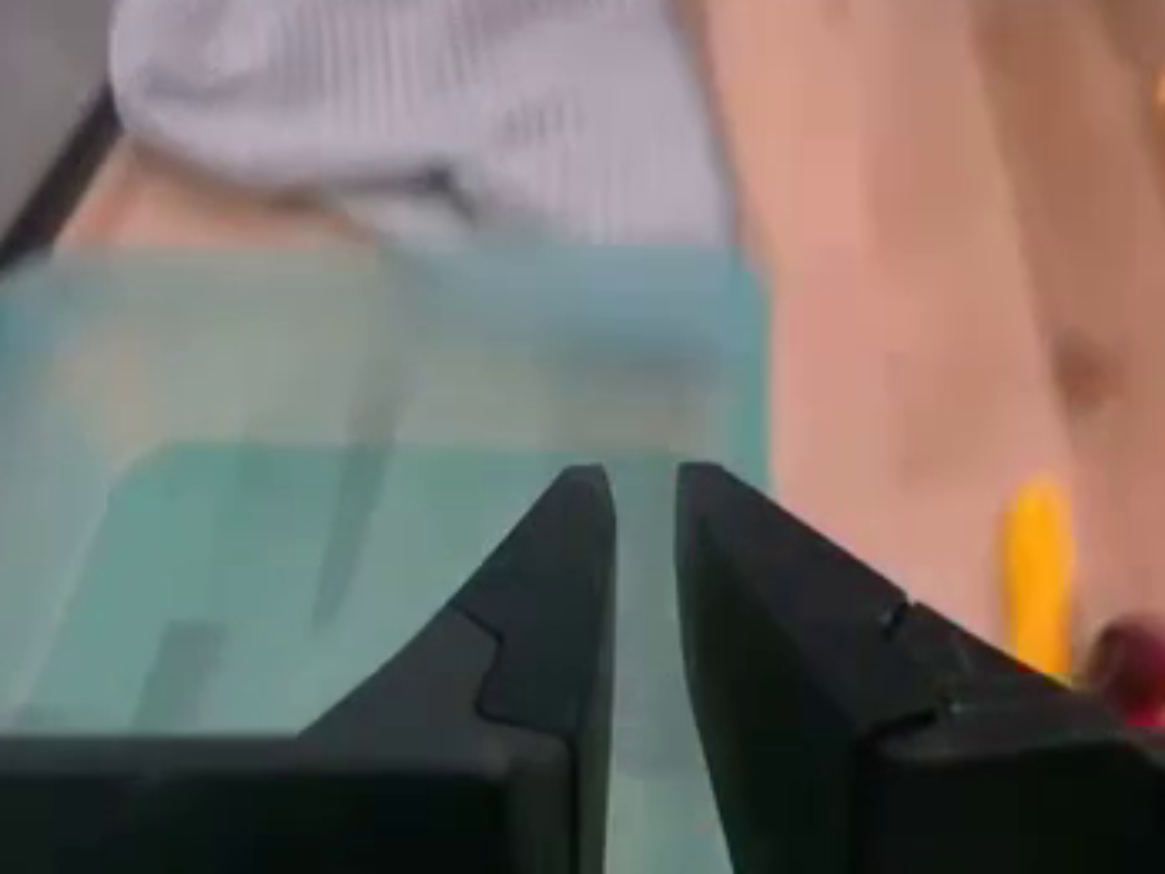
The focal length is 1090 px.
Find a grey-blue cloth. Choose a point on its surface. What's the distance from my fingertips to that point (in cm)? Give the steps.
Where the fingertips would meet: at (643, 503), depth ≈ 10.9 cm
Grey-blue cloth: at (406, 55), depth ≈ 40.6 cm
Forward = object depth - fingertip depth = 40.6 - 10.9 = 29.7 cm
Right of the fingertips ≈ -5.9 cm
Down from the fingertips ≈ -11.6 cm
Distance = √(forward² + right² + down²) = √(29.7² + (-5.9)² + (-11.6)²) = 32.4 cm
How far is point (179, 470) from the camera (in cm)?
30.3
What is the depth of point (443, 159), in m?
0.352
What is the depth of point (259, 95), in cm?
39.1
